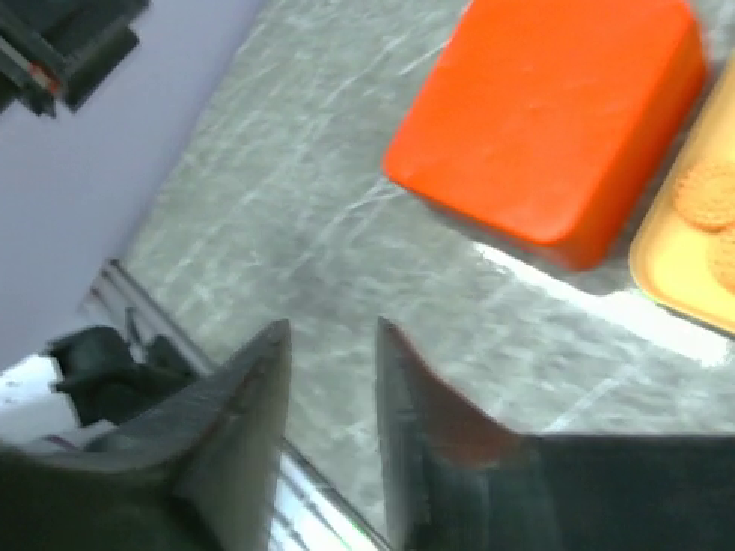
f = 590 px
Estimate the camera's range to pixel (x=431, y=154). 18.3 inches
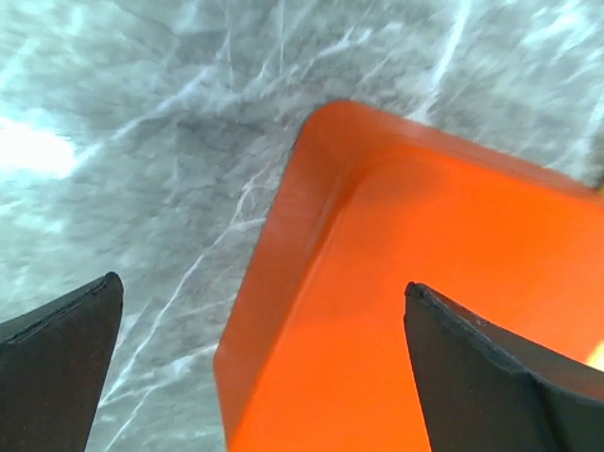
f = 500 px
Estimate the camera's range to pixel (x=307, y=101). 9.2 inches
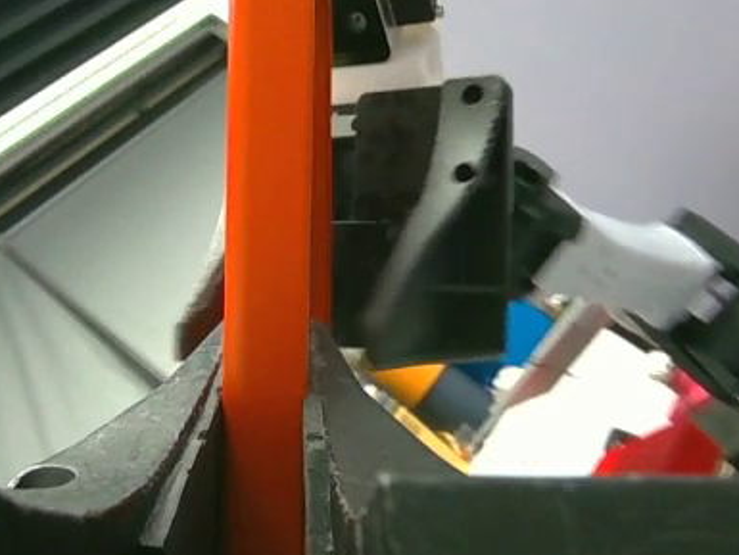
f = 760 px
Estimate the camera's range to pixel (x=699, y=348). 22.7 inches
